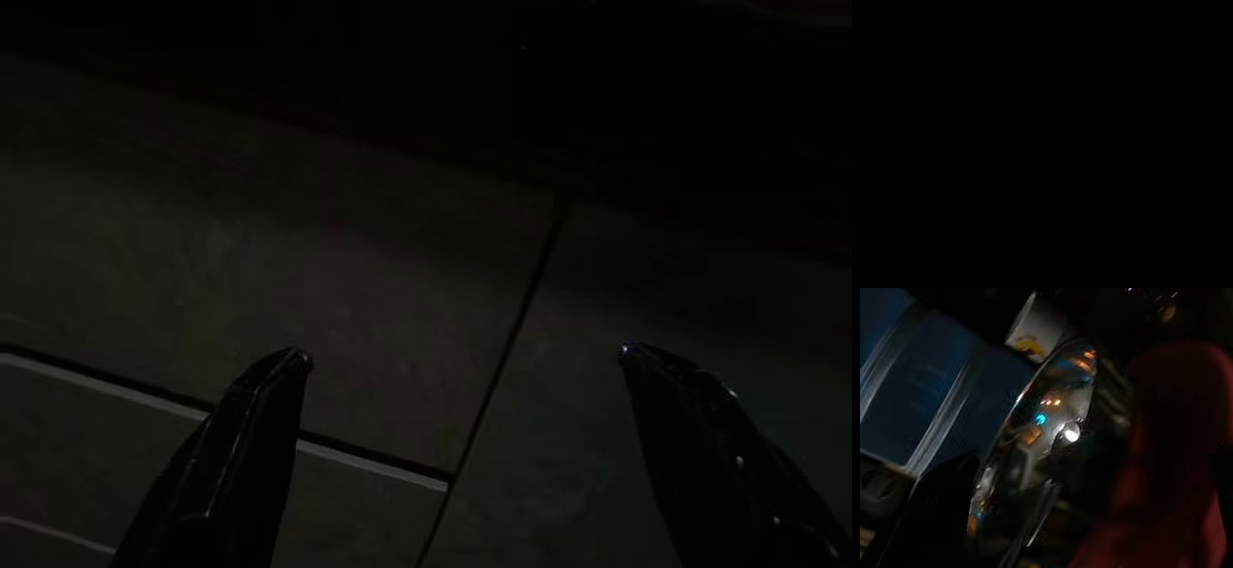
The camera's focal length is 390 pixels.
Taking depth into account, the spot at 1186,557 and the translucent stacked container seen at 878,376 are 24.6cm apart.
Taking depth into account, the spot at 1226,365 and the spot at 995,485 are 13.1cm apart.
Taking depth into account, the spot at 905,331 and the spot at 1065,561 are 22.8cm apart.
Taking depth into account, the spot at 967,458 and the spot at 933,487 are 1.7cm apart.
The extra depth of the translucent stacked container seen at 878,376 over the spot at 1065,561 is 14.9cm.
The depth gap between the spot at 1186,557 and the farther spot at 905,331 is 15.3cm.
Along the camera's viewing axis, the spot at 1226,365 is 17.2cm out.
